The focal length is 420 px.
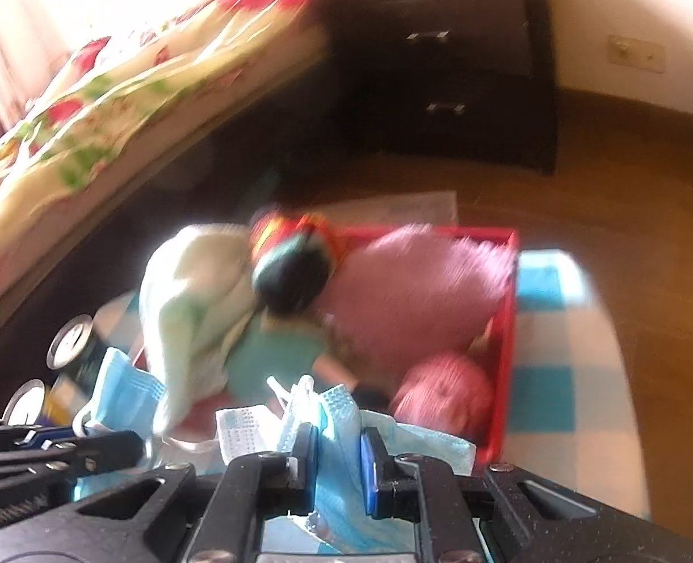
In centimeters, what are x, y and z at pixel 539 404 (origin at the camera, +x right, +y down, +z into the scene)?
(13.8, 8.3, 26.9)

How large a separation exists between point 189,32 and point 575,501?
110.5cm

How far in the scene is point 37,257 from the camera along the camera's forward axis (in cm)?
50.4

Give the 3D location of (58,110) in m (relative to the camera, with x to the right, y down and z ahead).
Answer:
(-0.619, -0.402, 0.717)

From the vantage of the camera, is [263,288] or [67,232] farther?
[67,232]

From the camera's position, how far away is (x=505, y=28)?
730 millimetres

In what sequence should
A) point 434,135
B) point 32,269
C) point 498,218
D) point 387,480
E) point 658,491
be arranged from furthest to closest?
1. point 434,135
2. point 498,218
3. point 32,269
4. point 658,491
5. point 387,480

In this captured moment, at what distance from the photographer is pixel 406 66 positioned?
92.2 centimetres

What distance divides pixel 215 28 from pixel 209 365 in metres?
0.932

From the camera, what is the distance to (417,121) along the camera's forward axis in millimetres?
1029

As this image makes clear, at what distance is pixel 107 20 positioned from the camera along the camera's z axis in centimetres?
160.3

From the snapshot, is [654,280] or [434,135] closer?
[654,280]

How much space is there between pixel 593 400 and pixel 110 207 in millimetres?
692

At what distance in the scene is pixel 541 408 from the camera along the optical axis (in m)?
0.267

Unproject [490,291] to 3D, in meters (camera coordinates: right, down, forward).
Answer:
(0.095, 0.005, 0.267)

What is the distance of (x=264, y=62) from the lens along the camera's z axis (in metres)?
0.811

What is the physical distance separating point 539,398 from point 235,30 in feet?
3.071

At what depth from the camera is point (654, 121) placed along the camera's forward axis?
0.947m

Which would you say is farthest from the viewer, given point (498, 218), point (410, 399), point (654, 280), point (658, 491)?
point (498, 218)

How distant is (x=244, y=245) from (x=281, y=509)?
215 millimetres

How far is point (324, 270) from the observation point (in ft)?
0.798

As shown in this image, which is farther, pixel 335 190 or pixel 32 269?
pixel 335 190

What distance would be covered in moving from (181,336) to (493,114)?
906 millimetres
